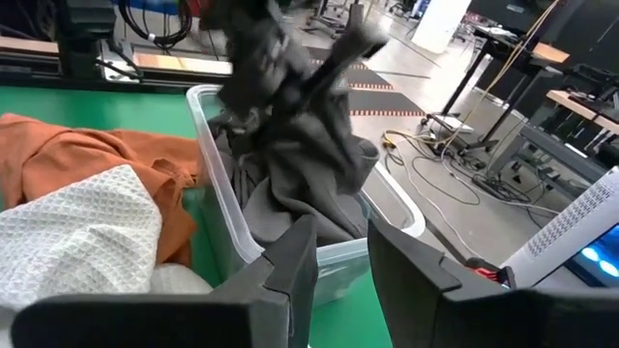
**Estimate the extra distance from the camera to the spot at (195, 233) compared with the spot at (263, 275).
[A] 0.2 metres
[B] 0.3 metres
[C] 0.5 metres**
[B] 0.3 metres

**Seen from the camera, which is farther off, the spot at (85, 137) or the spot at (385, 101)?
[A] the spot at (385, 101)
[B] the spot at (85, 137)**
[A] the spot at (385, 101)

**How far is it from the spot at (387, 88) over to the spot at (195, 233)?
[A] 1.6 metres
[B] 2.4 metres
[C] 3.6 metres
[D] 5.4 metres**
[C] 3.6 metres

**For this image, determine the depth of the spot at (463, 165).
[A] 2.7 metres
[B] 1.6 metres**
[A] 2.7 metres

